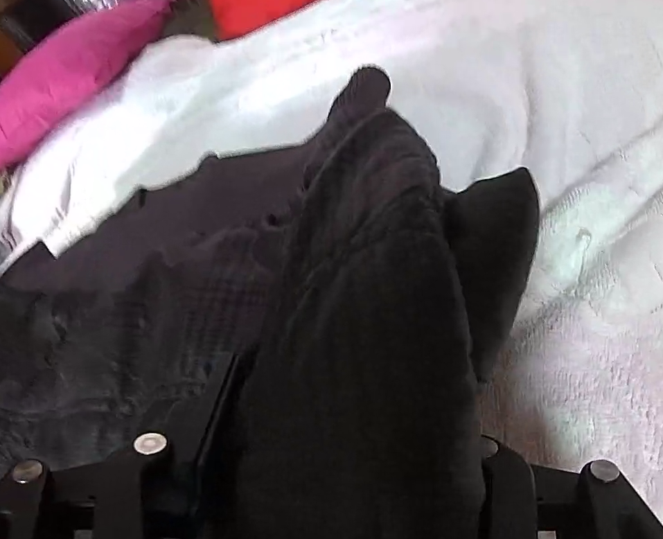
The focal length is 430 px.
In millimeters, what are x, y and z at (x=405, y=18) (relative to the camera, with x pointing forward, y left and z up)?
(338, -71, 228)

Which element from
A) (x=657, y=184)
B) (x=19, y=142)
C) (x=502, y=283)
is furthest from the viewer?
(x=19, y=142)

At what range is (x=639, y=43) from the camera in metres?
0.193

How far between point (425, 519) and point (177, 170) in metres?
0.392

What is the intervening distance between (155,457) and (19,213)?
0.761 m

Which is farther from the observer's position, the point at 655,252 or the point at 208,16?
the point at 208,16

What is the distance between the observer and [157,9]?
2.061 feet

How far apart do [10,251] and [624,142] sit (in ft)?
2.920

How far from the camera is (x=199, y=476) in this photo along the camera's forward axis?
0.078 metres

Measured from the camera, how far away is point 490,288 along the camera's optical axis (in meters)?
0.129

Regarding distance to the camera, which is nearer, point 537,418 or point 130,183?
point 537,418

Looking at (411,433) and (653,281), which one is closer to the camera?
(411,433)

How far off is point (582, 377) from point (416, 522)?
10.0 cm

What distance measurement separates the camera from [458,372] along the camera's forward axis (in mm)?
101

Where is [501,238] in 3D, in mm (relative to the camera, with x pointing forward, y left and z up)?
(134, -57, 10)

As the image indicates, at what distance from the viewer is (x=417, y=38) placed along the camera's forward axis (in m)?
0.307

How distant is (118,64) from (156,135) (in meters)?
0.176

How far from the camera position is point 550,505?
0.232ft

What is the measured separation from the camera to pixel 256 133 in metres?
0.350

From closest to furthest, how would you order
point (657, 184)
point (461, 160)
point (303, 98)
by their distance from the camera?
point (657, 184) < point (461, 160) < point (303, 98)

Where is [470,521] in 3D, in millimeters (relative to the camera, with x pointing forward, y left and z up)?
(70, -28, -49)

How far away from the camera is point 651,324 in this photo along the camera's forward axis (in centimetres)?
13.0

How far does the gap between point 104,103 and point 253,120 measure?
32.2 centimetres
